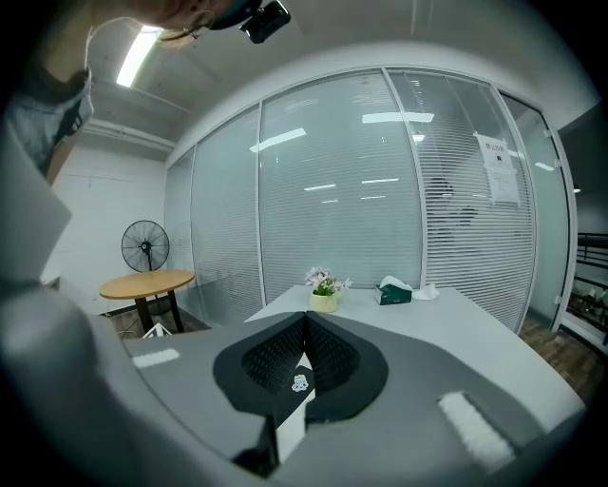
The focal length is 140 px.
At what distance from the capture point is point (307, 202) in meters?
0.877

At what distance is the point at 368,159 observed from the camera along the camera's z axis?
730 mm

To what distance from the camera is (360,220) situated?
2.534ft

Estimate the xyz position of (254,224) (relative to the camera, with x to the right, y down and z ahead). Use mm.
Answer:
(-392, -113, 1028)

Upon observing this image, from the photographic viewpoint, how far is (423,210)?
633 millimetres

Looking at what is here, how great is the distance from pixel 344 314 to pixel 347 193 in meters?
0.627

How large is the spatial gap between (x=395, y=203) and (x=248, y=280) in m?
1.154

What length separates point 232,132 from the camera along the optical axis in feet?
3.608

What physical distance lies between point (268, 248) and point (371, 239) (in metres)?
0.681

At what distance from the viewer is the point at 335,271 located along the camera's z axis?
83.8cm

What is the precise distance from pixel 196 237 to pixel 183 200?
581 mm

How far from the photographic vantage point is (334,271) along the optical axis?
33.10 inches

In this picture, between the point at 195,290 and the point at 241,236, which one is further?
the point at 195,290

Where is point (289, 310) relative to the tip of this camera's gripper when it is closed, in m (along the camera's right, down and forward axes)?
(-0.070, 0.258, 0.488)

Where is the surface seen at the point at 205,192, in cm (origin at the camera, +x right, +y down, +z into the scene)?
(-102.8, -48.3, 124.5)

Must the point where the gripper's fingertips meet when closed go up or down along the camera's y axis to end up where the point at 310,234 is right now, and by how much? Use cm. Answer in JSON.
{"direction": "up", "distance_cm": 8.8}

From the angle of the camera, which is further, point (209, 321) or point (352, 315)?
point (209, 321)

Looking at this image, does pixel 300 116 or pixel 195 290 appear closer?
pixel 300 116

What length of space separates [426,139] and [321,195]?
2.407ft

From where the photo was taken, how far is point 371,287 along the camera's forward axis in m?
0.766

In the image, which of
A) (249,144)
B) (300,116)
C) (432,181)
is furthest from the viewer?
(249,144)

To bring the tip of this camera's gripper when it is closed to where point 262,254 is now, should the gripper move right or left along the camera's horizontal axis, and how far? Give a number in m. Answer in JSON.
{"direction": "left", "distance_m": 0.315}

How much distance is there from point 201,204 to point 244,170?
2.167 feet

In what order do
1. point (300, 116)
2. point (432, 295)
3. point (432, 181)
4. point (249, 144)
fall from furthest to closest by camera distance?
point (249, 144) → point (300, 116) → point (432, 181) → point (432, 295)

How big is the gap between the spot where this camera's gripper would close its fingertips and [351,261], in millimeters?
748

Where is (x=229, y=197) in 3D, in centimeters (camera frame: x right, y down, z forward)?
(-66.2, -36.6, 111.6)

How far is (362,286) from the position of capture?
30.96 inches
